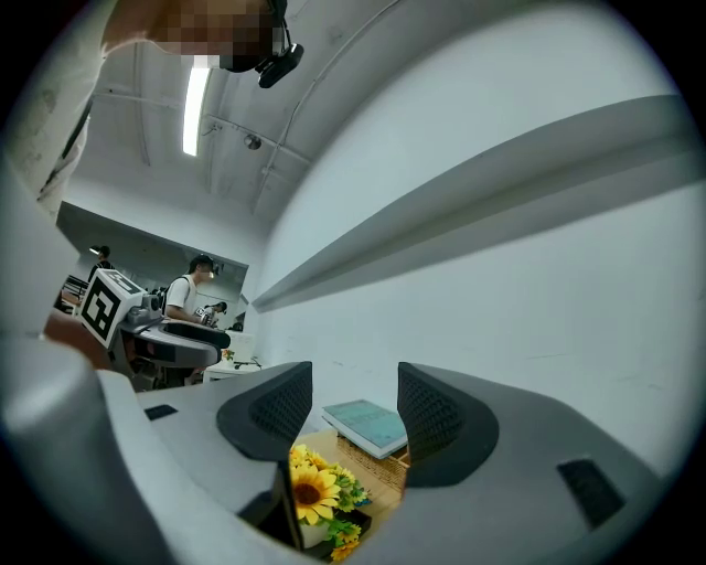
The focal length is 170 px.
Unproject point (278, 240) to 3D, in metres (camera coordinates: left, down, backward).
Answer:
(0.907, -0.479, -1.876)

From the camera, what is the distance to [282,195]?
2.502m

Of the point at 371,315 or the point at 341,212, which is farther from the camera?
the point at 341,212

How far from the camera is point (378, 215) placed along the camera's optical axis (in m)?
0.527

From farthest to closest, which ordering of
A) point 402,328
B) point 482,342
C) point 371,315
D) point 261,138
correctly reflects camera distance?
point 261,138 > point 371,315 > point 402,328 > point 482,342

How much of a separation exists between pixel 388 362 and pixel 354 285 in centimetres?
37.8

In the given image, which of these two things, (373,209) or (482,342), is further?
(373,209)

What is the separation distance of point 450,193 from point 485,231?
14.5 centimetres

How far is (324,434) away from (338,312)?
0.526m

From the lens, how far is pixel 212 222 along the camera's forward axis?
7.948ft

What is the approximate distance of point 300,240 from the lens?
1107 mm

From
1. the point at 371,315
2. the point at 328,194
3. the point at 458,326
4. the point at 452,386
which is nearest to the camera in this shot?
the point at 452,386

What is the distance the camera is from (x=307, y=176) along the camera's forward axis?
1759 mm

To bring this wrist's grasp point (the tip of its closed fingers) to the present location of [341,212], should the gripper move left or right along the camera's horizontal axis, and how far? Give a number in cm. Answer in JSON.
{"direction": "left", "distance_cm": 5.1}

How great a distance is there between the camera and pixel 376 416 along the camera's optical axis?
1.323ft

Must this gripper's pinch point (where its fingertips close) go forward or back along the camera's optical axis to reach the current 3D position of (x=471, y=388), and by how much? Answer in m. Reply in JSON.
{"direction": "back", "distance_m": 0.049}

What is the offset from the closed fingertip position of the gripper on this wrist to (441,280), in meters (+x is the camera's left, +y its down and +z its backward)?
(-0.266, -0.050, -0.356)

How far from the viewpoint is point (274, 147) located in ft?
5.340

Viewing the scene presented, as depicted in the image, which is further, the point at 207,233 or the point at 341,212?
the point at 207,233

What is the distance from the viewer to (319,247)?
80.2cm

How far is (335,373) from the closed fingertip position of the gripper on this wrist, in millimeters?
714

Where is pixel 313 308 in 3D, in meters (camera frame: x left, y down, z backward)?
(0.258, 0.182, -1.043)

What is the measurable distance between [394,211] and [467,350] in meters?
0.449

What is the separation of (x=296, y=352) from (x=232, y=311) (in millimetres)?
6740

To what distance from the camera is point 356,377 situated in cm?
60.6

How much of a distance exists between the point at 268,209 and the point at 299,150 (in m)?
1.448

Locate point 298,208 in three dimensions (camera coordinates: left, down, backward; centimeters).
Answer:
(54.8, -70.7, -152.5)
